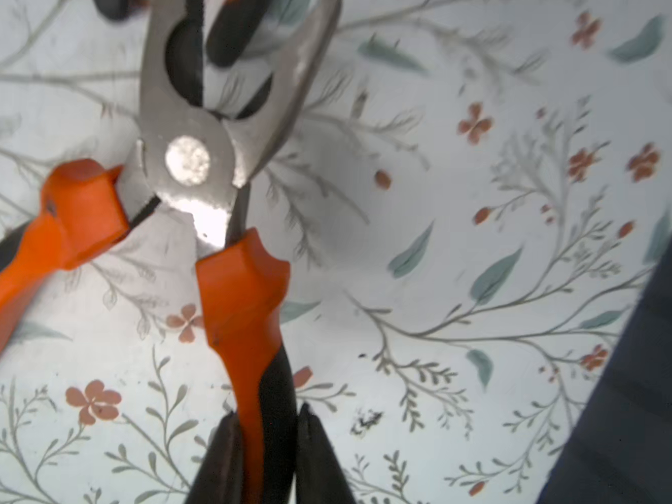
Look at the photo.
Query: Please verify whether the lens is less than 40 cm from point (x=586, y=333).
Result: yes
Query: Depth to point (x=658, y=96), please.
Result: Roughly 17.6 cm from the viewpoint.
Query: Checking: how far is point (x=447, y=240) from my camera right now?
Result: That's 15.7 cm.
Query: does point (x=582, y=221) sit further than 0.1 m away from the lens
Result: yes
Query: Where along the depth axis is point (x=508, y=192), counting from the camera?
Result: That's 16.1 cm.
